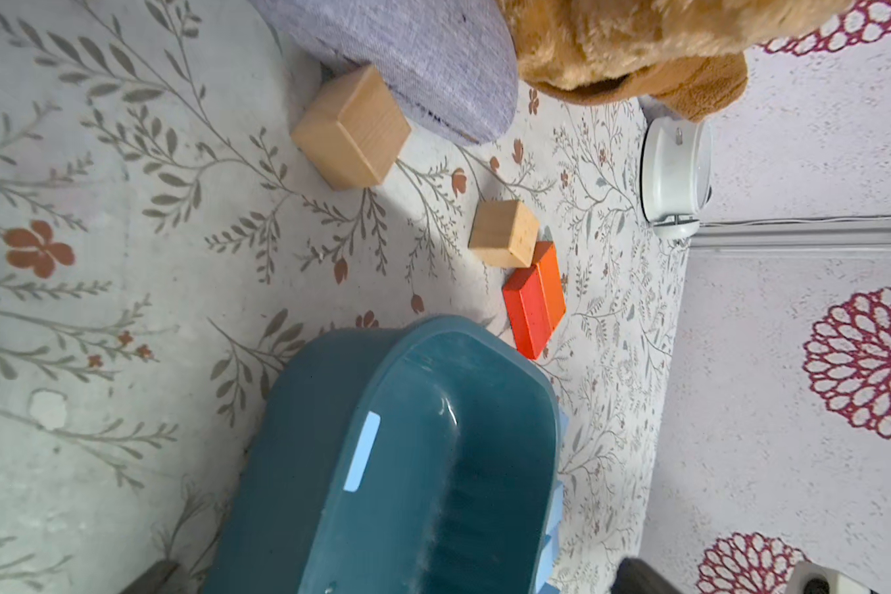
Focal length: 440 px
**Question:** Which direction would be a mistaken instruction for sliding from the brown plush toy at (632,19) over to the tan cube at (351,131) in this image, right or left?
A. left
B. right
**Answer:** B

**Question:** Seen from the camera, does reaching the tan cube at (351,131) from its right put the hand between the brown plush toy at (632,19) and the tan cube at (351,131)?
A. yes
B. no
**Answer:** A

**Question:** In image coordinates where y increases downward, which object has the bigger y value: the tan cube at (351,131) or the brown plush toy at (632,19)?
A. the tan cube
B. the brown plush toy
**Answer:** A

